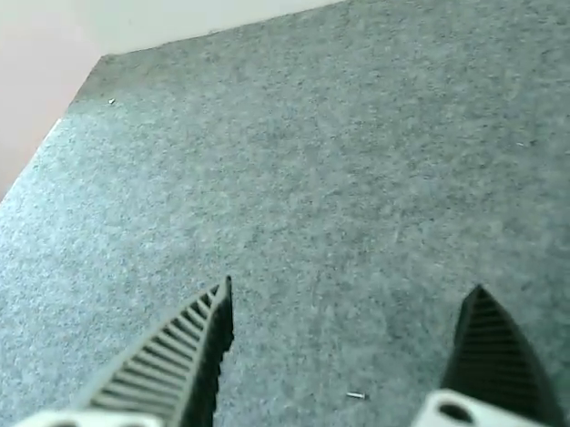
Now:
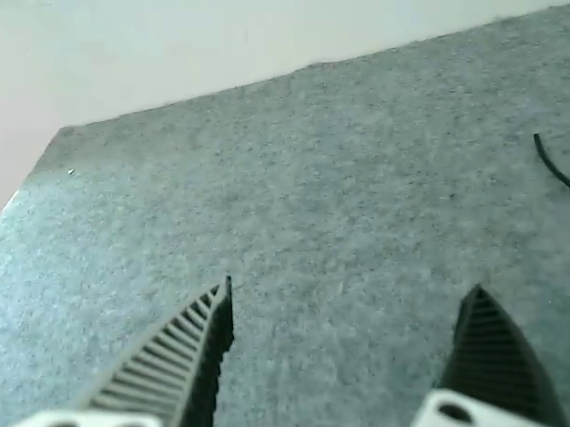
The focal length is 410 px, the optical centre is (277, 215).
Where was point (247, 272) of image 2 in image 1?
[292, 214]
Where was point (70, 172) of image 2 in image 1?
[111, 102]
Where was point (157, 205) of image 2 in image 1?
[200, 139]
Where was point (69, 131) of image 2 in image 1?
[111, 59]
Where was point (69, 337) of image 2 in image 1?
[109, 267]
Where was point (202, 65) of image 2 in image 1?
out of view
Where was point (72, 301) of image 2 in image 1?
[112, 232]
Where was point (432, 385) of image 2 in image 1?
hidden
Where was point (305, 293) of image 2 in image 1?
[355, 240]
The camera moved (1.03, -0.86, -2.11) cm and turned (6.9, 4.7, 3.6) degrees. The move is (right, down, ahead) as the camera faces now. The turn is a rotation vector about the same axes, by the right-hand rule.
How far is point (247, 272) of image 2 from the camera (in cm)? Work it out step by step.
In image 1: (292, 214)
Lens distortion: small
Without the rotation = (292, 214) rotated by (-6.9, -4.7, -3.6) degrees = (260, 264)
Parallax in x = 260 - 247 = 13 px
Pixels from centre = 260 - 277 = -17 px
Depth = (focal length * move right - pixels from centre * move ahead) / parallax = (410 * 1.03 - (-17) * (-2.11)) / 13 = (422.3 - 35.87) / 13 = 386.43 / 13 = 29.7 cm
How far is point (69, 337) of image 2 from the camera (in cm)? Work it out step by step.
In image 1: (109, 267)
Lens distortion: small
Without the rotation = (109, 267) rotated by (-6.9, -4.7, -3.6) degrees = (69, 334)
Parallax in y = 334 - 337 = -3 px, too small to triangulate
Depth by eye: about 32.2 cm
